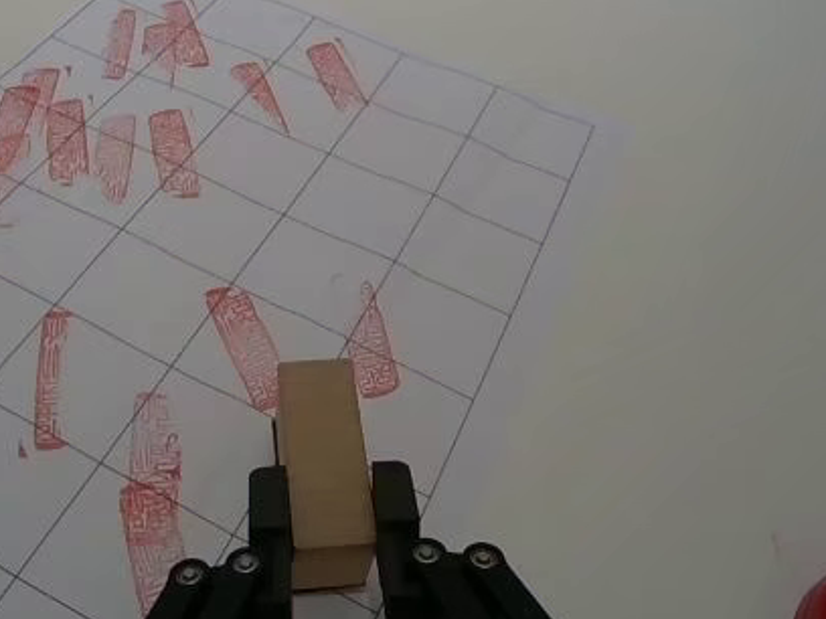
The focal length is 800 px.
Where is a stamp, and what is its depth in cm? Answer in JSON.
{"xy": [324, 446], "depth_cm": 16.7}
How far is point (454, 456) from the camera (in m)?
0.209
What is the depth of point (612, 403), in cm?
21.8
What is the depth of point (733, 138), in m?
0.271
